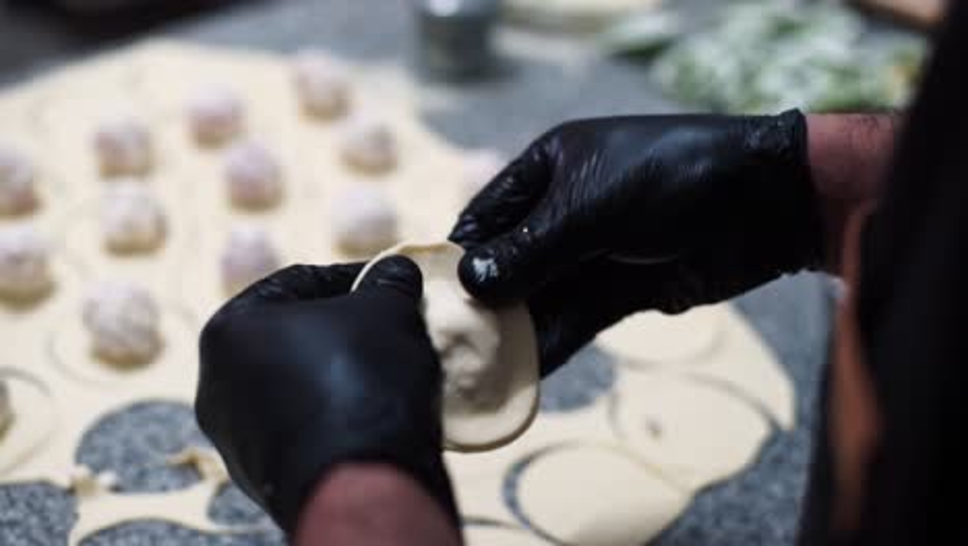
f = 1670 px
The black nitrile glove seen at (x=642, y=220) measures 83 millimeters across.
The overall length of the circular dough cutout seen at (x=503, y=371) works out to 88 millimeters.
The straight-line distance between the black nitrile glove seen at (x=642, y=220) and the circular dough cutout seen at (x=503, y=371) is 86 millimeters.
